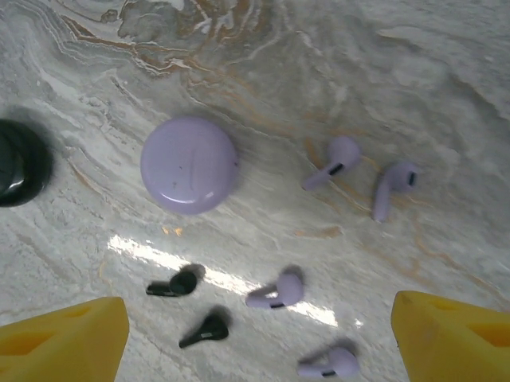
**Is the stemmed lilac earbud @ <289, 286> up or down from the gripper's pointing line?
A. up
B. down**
B.

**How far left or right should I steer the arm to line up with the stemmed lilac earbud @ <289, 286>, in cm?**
Right 1.7 cm

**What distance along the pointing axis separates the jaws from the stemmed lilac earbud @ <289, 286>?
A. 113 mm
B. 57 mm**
B.

